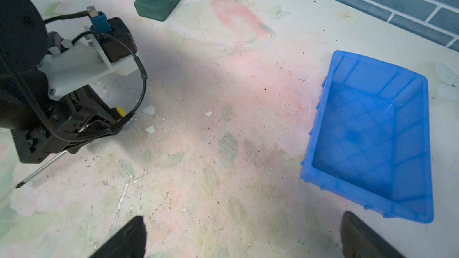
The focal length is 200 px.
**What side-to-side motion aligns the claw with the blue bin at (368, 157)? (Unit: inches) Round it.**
About 8 inches right.

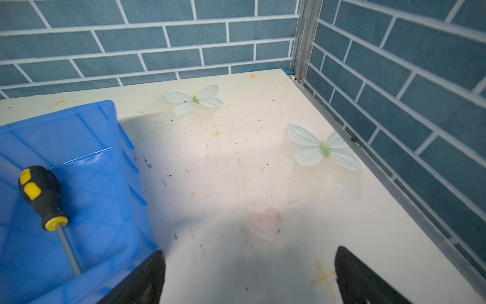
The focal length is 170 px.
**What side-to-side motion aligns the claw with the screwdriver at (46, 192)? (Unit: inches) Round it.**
About 8 inches left.

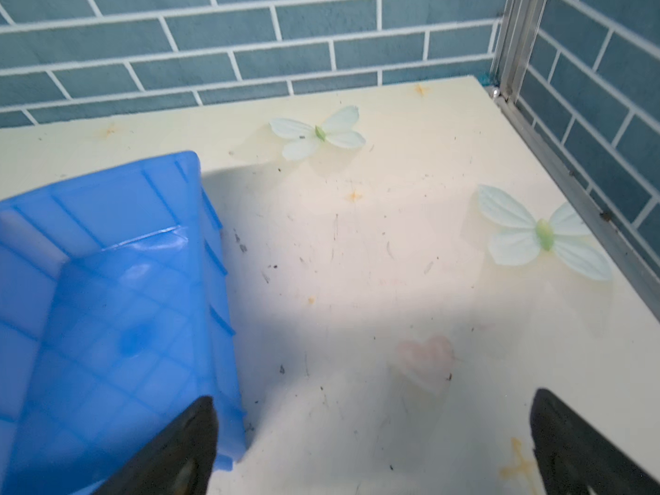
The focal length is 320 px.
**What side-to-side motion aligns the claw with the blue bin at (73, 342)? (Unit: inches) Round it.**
About 8 inches left.

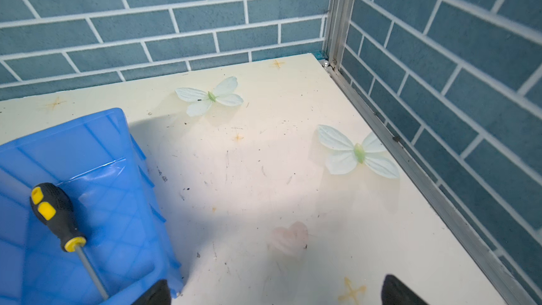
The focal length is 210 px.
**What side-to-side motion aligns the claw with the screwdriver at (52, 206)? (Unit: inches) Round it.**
About 8 inches left.

